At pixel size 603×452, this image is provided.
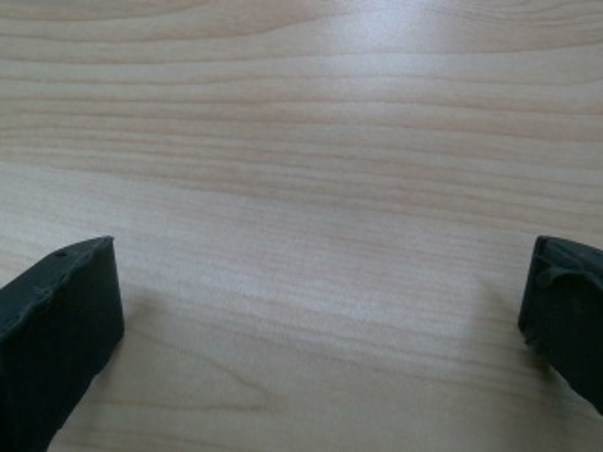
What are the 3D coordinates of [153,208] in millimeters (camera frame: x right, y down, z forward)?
(-40, -5, 109)

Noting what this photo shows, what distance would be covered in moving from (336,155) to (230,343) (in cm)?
5.9

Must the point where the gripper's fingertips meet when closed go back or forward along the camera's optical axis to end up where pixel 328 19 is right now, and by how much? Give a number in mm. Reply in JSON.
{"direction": "forward", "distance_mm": 31}

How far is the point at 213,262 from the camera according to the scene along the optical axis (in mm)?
103

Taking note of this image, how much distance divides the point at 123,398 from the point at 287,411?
1.41 inches

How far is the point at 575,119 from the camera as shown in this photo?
127 mm

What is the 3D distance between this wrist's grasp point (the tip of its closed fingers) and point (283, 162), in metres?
0.026

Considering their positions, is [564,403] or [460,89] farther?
[460,89]

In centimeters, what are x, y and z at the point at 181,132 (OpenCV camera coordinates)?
(-3.6, -2.8, 12.0)

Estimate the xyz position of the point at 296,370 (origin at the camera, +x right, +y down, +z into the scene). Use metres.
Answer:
(-0.001, 0.032, 0.091)

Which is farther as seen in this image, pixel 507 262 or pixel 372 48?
pixel 372 48

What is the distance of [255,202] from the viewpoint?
0.111m

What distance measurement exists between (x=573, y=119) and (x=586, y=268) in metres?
0.076

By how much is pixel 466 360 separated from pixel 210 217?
2.80 inches

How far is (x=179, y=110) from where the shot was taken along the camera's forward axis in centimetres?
12.4

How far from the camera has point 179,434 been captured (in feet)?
0.278

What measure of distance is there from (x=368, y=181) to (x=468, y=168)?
0.029m

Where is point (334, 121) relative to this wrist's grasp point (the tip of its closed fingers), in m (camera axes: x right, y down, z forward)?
(0.005, -0.038, 0.011)

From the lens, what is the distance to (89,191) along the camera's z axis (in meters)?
0.111

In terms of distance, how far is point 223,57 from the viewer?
0.134 metres

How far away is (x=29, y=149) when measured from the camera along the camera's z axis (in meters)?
0.117

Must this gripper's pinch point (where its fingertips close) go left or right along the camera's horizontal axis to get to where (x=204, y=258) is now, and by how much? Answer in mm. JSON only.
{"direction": "left", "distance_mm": 29}

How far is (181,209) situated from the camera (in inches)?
4.29

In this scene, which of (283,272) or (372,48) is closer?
(283,272)

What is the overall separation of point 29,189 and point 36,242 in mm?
17
